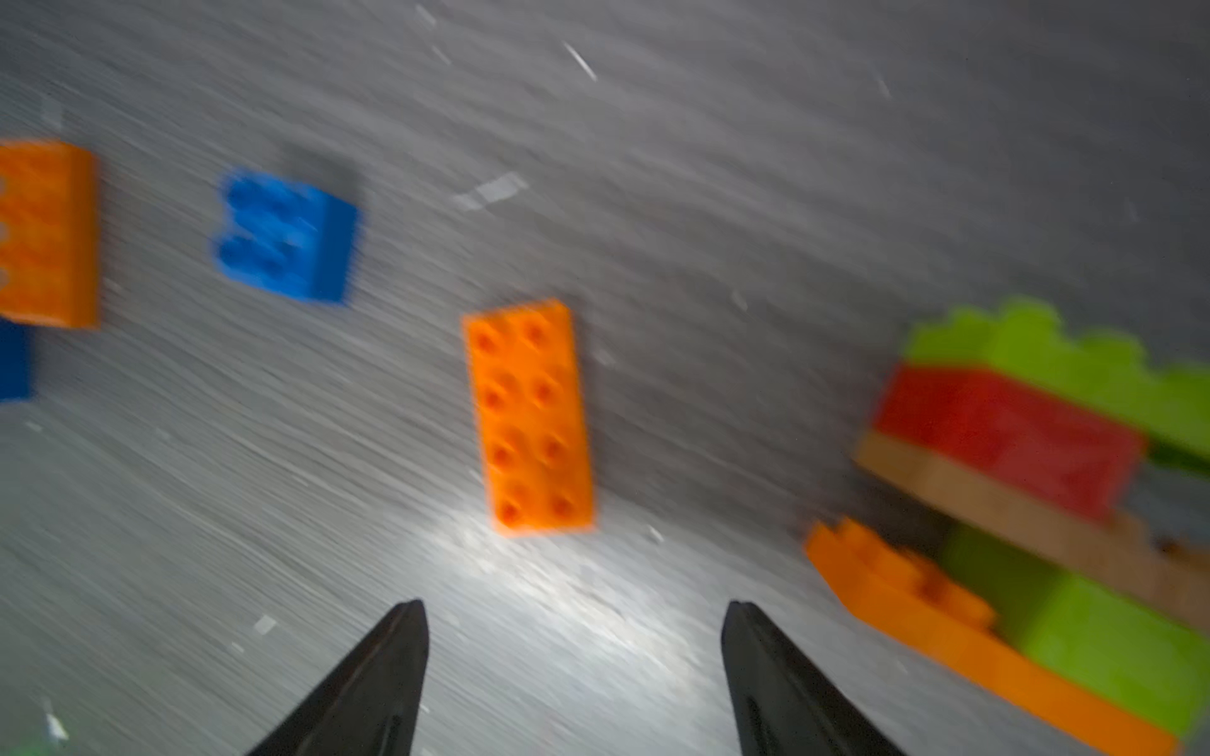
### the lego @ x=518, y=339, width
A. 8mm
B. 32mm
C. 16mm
B

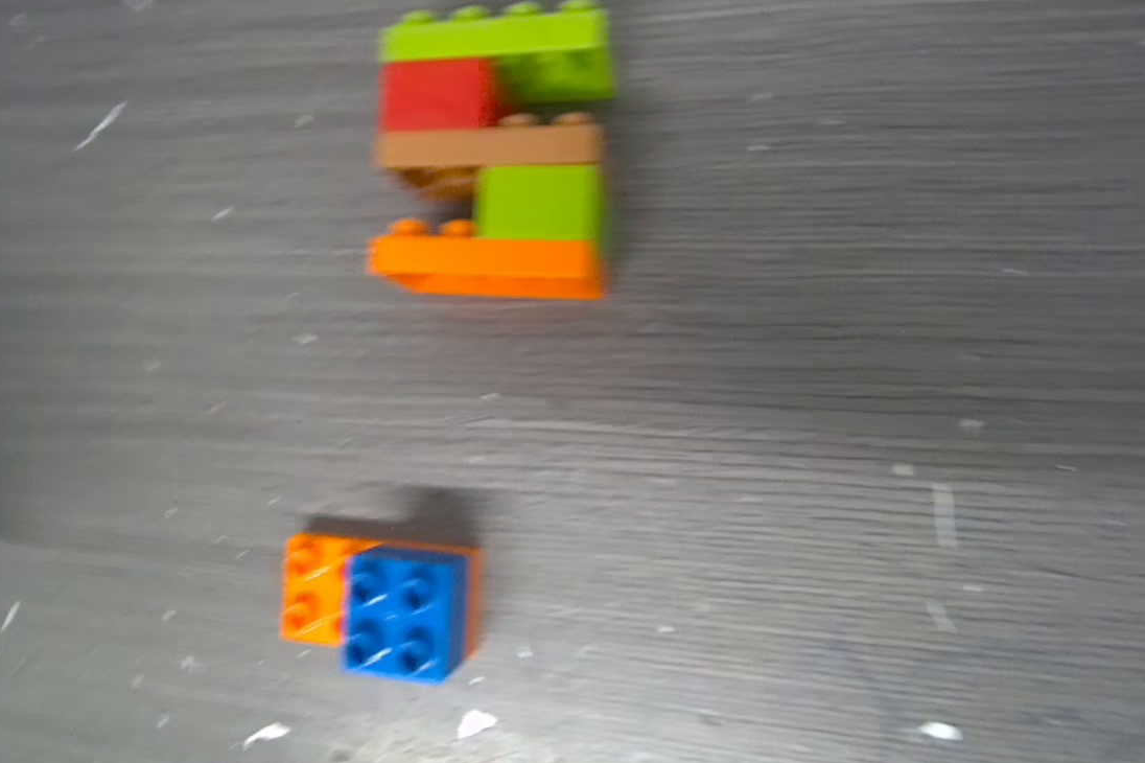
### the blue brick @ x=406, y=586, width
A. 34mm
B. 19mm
A

